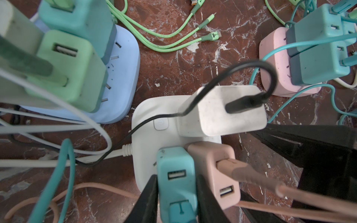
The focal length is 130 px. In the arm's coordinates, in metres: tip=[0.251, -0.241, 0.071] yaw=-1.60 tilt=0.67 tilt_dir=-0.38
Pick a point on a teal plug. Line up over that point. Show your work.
Teal plug: at (176, 163)
Where the gripper would land: (176, 183)
Gap right in the picture: about -0.004 m
Gap up in the picture: about 0.016 m
Picture right, in the arm's axes = (cos(yaw), sin(yaw)) = (cos(-1.60), sin(-1.60)) = (-0.029, -1.000)
Picture up, in the arm's axes = (-sin(yaw), cos(yaw)) = (1.000, -0.029)
Move = gap right * picture right + gap up * picture up = -0.004 * (-0.029, -1.000) + 0.016 * (1.000, -0.029) = (0.016, 0.004) m
New position = tip + move = (0.251, -0.241) + (0.016, 0.004) = (0.267, -0.237) m
Length of the move = sqrt(0.016^2 + 0.004^2) = 0.016 m
Lined up to begin with (within 0.02 m)? 0.016 < 0.02, so yes
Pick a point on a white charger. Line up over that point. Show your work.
White charger: at (221, 112)
Where the gripper would land: (176, 183)
Gap right in the picture: about 0.025 m
Gap up in the picture: about 0.047 m
Picture right, in the arm's axes = (cos(yaw), sin(yaw)) = (cos(-1.60), sin(-1.60)) = (-0.029, -1.000)
Picture up, in the arm's axes = (-sin(yaw), cos(yaw)) = (1.000, -0.029)
Move = gap right * picture right + gap up * picture up = 0.025 * (-0.029, -1.000) + 0.047 * (1.000, -0.029) = (0.046, -0.026) m
New position = tip + move = (0.251, -0.241) + (0.046, -0.026) = (0.297, -0.267) m
Length of the move = sqrt(0.046^2 + (-0.026)^2) = 0.053 m
Lined up to begin with (within 0.02 m)? 0.053 >= 0.02, so no
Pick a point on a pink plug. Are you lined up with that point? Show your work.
Pink plug: at (212, 166)
Where the gripper would land: (176, 183)
Gap right in the picture: about 0.022 m
Gap up in the picture: about 0.013 m
Picture right, in the arm's axes = (cos(yaw), sin(yaw)) = (cos(-1.60), sin(-1.60)) = (-0.029, -1.000)
Picture up, in the arm's axes = (-sin(yaw), cos(yaw)) = (1.000, -0.029)
Move = gap right * picture right + gap up * picture up = 0.022 * (-0.029, -1.000) + 0.013 * (1.000, -0.029) = (0.012, -0.022) m
New position = tip + move = (0.251, -0.241) + (0.012, -0.022) = (0.263, -0.263) m
Length of the move = sqrt(0.012^2 + (-0.022)^2) = 0.025 m
Lined up (within 0.02 m)? 0.025 >= 0.02, so no
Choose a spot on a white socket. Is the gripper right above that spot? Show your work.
White socket: at (148, 139)
Where the gripper would land: (176, 183)
Gap right in the picture: about -0.020 m
Gap up in the picture: about 0.028 m
Picture right, in the arm's axes = (cos(yaw), sin(yaw)) = (cos(-1.60), sin(-1.60)) = (-0.029, -1.000)
Picture up, in the arm's axes = (-sin(yaw), cos(yaw)) = (1.000, -0.029)
Move = gap right * picture right + gap up * picture up = -0.020 * (-0.029, -1.000) + 0.028 * (1.000, -0.029) = (0.029, 0.019) m
New position = tip + move = (0.251, -0.241) + (0.029, 0.019) = (0.280, -0.222) m
Length of the move = sqrt(0.029^2 + 0.019^2) = 0.035 m
Lined up (within 0.02 m)? 0.035 >= 0.02, so no
